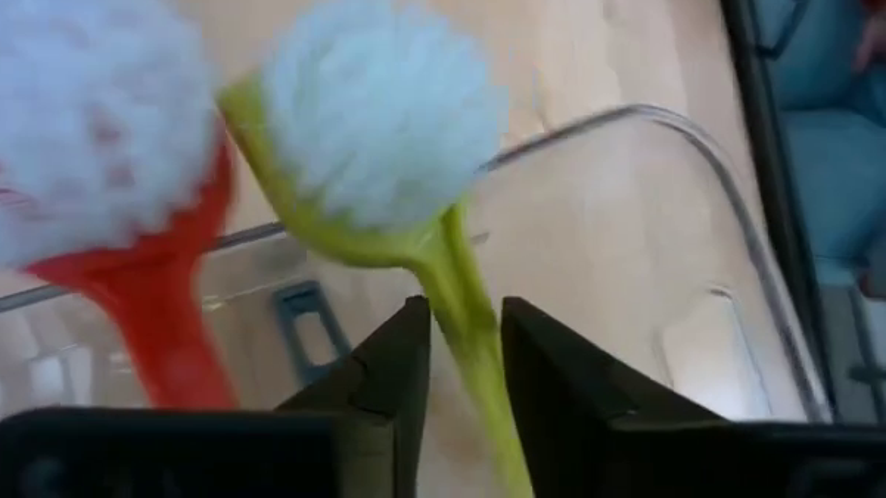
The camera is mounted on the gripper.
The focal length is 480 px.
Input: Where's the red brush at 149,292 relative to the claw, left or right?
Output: left
